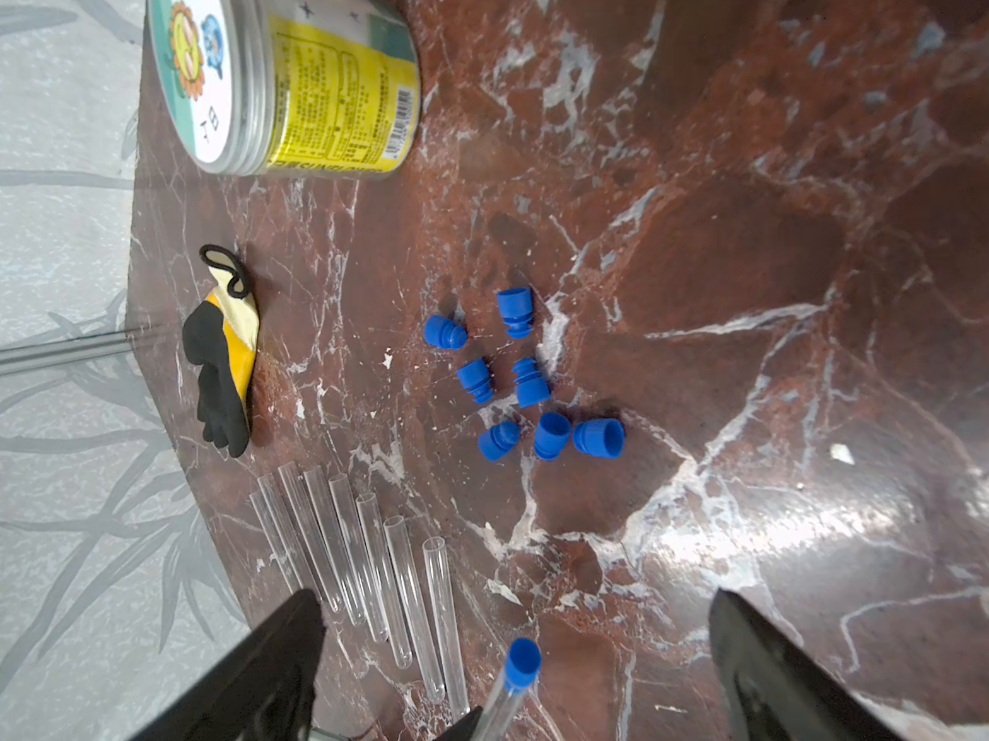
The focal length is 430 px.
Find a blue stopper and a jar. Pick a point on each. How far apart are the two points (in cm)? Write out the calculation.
Blue stopper: at (599, 437), depth ≈ 17.9 cm
Jar: at (284, 65), depth ≈ 16.4 cm
Difference in the image plane ≈ 18.4 cm
Depth difference = 17.9 - 16.4 = 1.5 cm
Straight-line distance = √(difference in the image plane² + depth difference²) = √(18.4² + 1.5²) = 18.5 cm
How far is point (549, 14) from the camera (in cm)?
16.5
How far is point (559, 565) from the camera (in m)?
0.233
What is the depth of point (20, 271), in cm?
59.0
